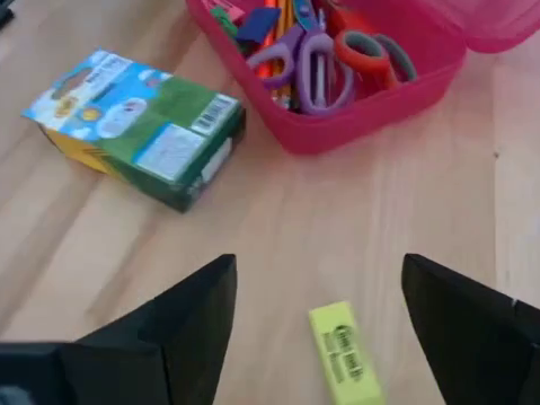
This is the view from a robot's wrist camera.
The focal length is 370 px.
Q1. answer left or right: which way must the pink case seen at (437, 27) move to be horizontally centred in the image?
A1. Left.

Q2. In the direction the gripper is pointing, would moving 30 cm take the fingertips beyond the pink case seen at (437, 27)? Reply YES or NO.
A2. YES.

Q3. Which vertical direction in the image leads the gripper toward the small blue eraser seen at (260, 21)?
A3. Up.

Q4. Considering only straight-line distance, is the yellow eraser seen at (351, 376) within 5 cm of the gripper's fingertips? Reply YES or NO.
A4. NO.

